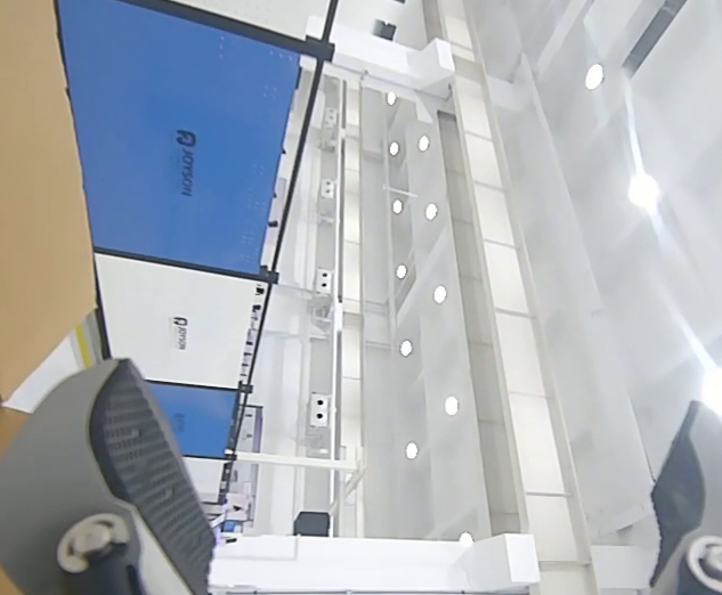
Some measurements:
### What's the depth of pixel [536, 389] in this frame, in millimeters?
Around 5579 mm.

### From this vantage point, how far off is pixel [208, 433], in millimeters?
Around 4858 mm.

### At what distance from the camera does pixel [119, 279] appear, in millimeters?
Around 3371 mm.

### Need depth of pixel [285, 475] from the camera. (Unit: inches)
Around 282 in.

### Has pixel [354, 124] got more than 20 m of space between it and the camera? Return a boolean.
False

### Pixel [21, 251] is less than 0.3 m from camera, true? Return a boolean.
False

